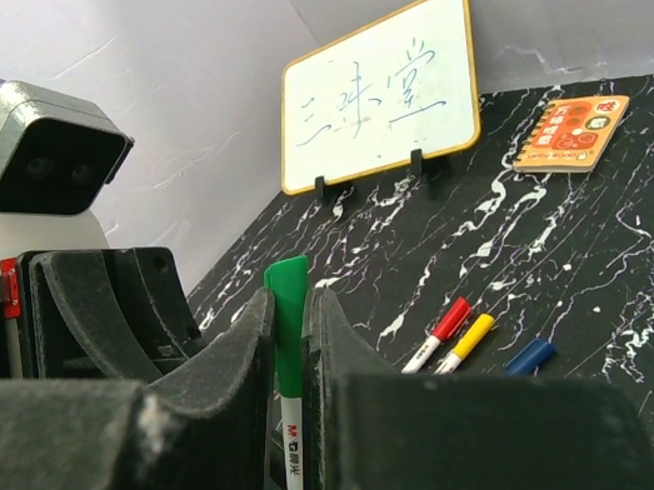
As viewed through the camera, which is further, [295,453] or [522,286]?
[522,286]

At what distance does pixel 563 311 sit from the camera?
1.204ft

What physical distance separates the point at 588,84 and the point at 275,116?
461mm

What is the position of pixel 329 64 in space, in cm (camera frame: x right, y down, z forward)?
(0.4, -25.6, 69.6)

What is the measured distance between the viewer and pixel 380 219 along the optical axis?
586 mm

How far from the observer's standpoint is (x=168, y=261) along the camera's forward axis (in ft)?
0.666

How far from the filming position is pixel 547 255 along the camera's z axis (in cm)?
41.1

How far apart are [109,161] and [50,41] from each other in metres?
0.547

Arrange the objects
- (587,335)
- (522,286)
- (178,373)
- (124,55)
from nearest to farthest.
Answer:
(178,373), (587,335), (522,286), (124,55)

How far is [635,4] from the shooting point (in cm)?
48.0

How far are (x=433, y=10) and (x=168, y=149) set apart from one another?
0.409 m

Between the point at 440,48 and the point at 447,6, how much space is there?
52 millimetres

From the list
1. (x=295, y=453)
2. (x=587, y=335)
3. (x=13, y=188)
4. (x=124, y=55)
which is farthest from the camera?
(x=124, y=55)

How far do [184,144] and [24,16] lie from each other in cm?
24.7

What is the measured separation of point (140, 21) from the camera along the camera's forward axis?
0.670 metres

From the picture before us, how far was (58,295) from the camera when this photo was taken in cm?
15.5

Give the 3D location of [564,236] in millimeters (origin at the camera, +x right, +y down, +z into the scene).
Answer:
(200, -7, 414)

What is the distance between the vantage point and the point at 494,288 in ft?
1.375

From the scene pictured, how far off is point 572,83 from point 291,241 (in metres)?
0.391

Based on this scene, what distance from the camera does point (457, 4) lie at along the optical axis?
0.579 meters

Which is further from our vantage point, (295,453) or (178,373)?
(295,453)

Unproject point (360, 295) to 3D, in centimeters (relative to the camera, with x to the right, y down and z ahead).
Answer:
(3.5, 5.2, 51.1)

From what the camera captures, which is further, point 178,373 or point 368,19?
point 368,19
